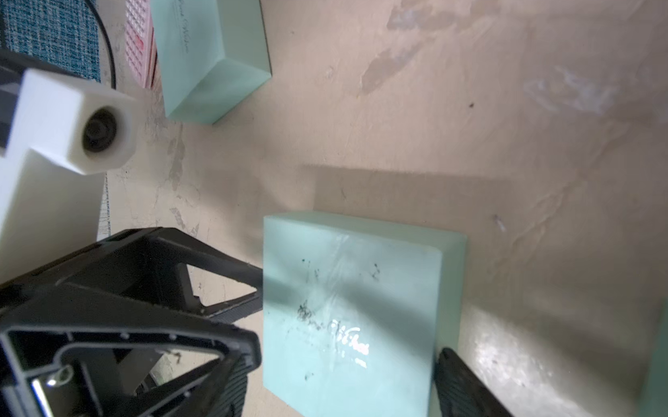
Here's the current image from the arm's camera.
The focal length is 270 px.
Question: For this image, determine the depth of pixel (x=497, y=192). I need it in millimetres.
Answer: 108 mm, roughly.

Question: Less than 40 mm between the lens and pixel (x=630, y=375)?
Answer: no

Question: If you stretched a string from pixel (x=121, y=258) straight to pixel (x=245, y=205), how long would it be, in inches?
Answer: About 3.9 in.

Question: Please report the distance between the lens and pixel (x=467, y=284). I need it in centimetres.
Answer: Maybe 11.6 cm.

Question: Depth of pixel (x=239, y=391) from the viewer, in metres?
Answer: Depth: 0.091 m.

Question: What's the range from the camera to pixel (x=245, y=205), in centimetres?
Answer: It's 22.4 cm away.

